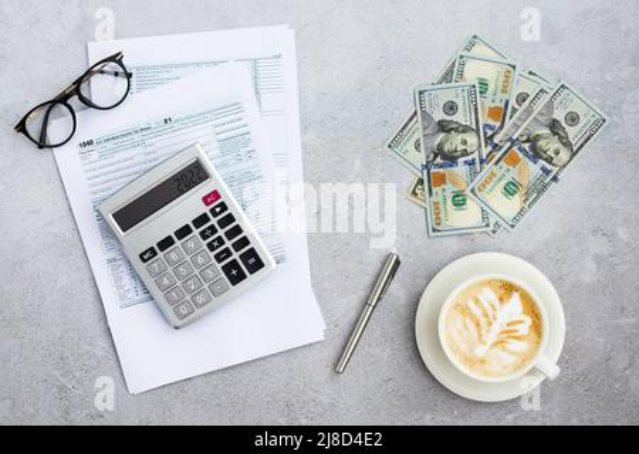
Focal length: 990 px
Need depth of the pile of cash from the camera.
approximately 104.2 cm
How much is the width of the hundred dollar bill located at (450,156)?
approximately 6.1 cm
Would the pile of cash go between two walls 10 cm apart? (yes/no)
no
